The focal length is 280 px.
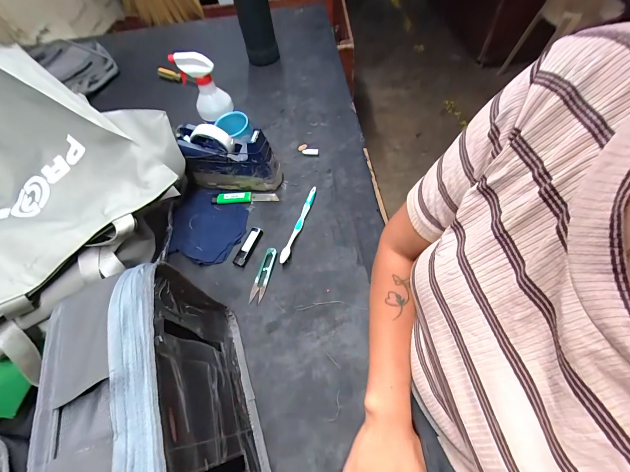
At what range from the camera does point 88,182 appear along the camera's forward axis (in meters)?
0.46

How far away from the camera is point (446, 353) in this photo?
0.24 meters

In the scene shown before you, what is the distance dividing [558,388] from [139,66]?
116.9 centimetres

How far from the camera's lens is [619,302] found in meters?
0.15

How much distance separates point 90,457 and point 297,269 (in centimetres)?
33.9

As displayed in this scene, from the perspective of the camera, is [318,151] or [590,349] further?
[318,151]

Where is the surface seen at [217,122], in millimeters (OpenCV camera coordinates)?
(-212, -249, 620)

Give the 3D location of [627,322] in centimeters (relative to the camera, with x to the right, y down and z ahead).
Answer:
(15.7, 4.4, 14.3)

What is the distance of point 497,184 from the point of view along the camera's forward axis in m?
0.21

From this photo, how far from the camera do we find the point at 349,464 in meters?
0.33

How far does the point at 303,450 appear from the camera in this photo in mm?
363

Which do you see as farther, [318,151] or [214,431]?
[318,151]

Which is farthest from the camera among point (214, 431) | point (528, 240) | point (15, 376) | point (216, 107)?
point (216, 107)

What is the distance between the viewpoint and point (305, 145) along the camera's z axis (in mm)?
660

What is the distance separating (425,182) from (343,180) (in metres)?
0.29

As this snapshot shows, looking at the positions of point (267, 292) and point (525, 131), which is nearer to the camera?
point (525, 131)

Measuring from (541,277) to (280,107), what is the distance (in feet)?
2.27

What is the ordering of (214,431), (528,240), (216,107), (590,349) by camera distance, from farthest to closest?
(216,107) > (214,431) > (528,240) > (590,349)

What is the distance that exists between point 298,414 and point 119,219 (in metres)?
0.37

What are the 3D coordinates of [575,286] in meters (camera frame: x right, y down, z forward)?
(0.149, 0.029, 0.162)

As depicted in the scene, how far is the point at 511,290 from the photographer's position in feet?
0.64

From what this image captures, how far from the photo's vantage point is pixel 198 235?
0.54 m

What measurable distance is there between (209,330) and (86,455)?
0.665ft
